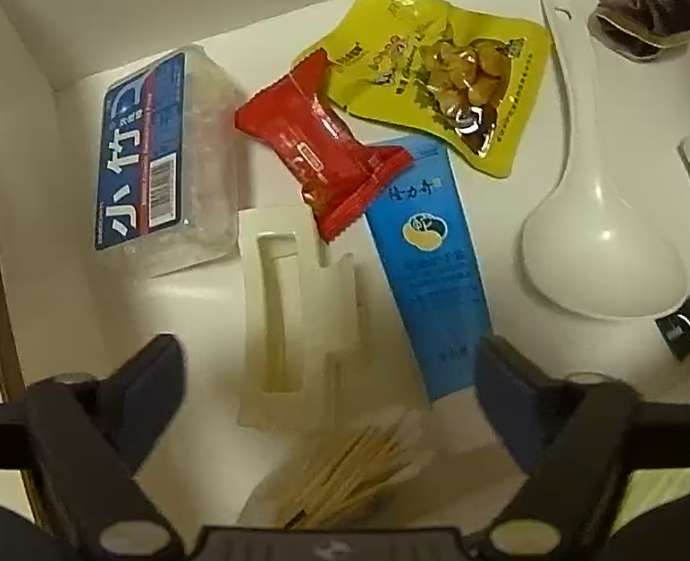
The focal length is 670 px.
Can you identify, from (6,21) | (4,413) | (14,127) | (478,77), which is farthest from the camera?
(478,77)

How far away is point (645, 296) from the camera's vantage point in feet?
0.80

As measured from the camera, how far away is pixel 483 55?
0.939ft

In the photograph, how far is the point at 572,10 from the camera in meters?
0.32

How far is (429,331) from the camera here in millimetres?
249

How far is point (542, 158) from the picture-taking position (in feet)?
0.96

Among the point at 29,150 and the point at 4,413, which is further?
the point at 29,150

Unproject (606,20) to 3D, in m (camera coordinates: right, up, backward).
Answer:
(0.133, 0.127, -0.299)

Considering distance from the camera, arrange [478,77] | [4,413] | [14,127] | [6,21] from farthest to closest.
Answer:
1. [478,77]
2. [6,21]
3. [14,127]
4. [4,413]

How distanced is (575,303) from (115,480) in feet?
0.66

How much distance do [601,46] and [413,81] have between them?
0.11 metres

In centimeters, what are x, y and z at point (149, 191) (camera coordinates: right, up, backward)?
(-7.3, 3.3, -24.1)

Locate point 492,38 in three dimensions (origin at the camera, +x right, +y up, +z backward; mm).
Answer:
(69, 111, -290)

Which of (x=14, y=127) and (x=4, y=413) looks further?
(x=14, y=127)

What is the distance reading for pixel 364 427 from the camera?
0.771 ft

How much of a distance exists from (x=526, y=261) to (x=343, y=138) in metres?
0.09

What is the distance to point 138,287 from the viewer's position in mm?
273

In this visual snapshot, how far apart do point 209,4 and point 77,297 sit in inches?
5.93

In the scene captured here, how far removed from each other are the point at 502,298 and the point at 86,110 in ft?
0.69

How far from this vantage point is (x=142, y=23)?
0.28 m

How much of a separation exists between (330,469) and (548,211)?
5.40 inches

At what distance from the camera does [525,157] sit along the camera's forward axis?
11.50 inches

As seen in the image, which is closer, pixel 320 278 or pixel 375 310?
pixel 320 278
